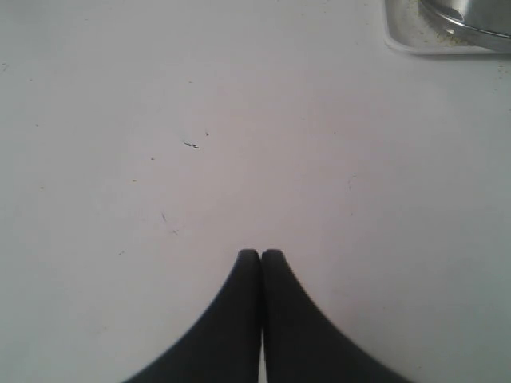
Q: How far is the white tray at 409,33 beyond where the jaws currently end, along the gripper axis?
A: 310 millimetres or so.
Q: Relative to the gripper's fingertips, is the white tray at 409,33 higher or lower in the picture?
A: The white tray at 409,33 is higher in the picture.
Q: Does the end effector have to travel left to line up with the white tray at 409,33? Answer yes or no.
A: no
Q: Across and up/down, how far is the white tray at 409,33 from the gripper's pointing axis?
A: It's 150 millimetres to the right and 64 millimetres up.
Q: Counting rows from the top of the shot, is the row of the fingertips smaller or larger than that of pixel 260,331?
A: The row number is smaller for the fingertips.
